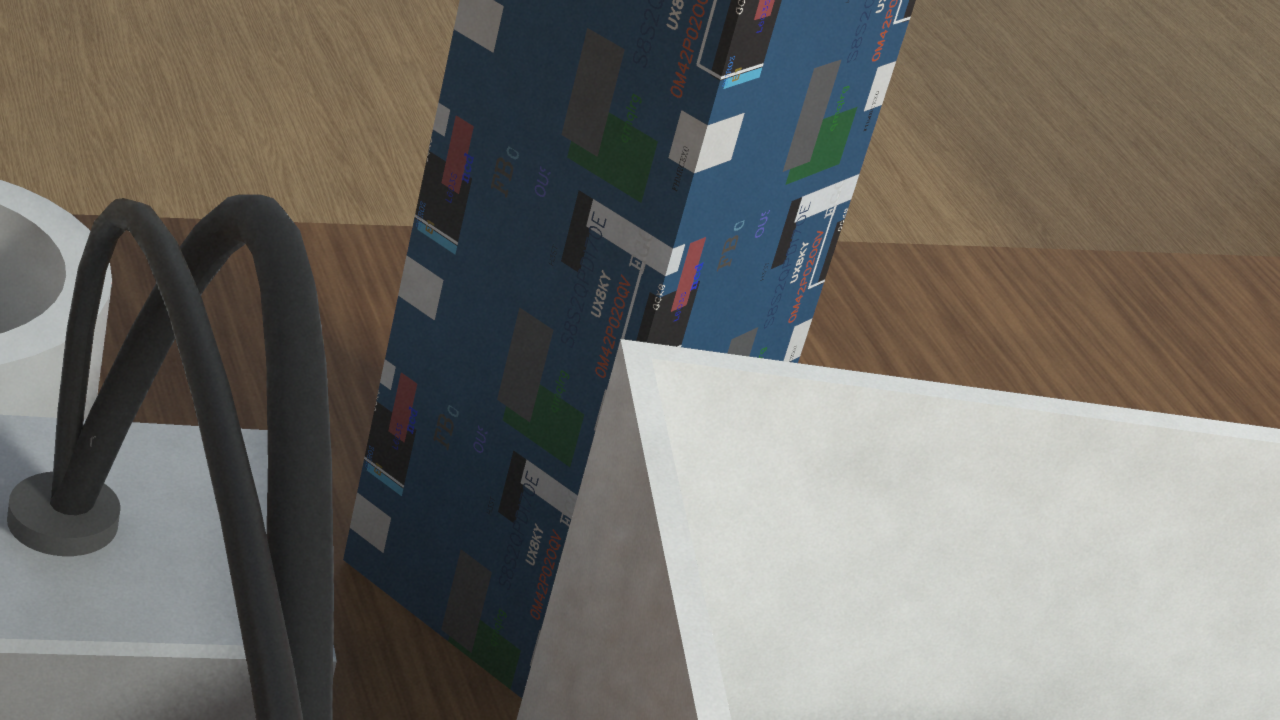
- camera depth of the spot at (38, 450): 19.8 inches
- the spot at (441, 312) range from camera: 20.8 inches
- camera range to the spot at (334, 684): 21.3 inches
